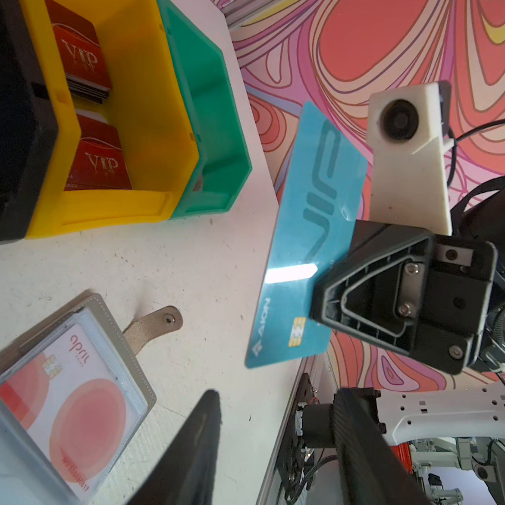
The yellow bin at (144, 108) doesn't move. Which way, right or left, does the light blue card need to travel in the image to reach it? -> left
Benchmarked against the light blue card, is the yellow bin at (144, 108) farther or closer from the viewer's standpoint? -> farther
